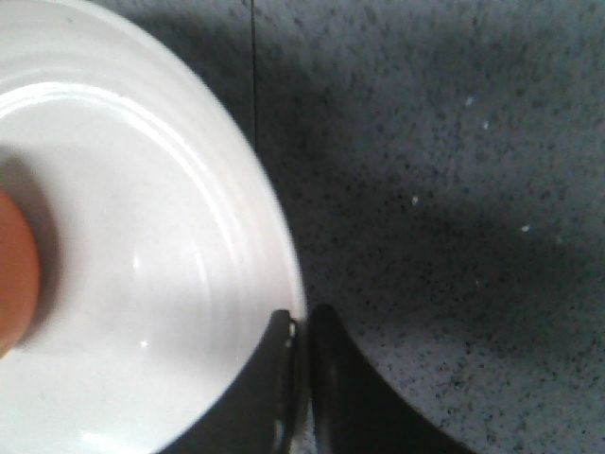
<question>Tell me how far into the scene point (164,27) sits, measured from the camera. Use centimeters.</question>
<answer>20.6 cm.</answer>
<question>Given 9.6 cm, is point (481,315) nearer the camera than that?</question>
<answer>No.</answer>
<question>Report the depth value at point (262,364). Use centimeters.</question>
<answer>8.6 cm.</answer>
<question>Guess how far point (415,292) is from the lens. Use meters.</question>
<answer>0.197 m.</answer>
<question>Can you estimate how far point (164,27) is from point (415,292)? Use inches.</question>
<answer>6.2 in.</answer>
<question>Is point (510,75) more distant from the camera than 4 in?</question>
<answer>Yes.</answer>
